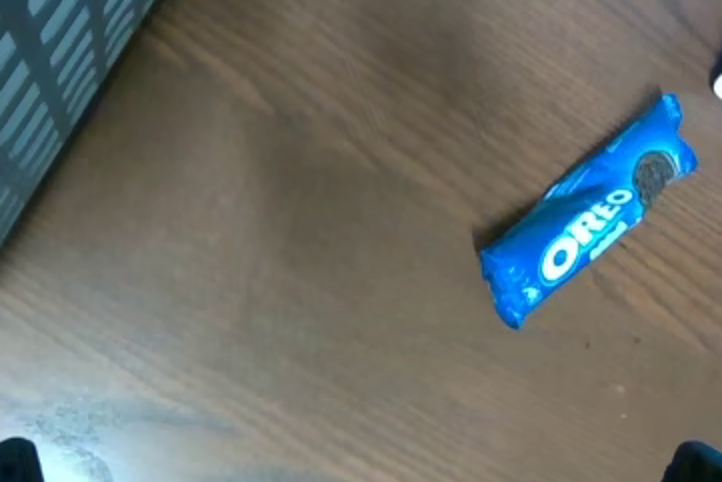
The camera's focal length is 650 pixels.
How much is the width of the blue packet at [595, 205], in centimetres?
Answer:
5.5 cm
How far back from the lens is the blue packet at [595, 205], in centimetres?
Answer:
41.3 cm
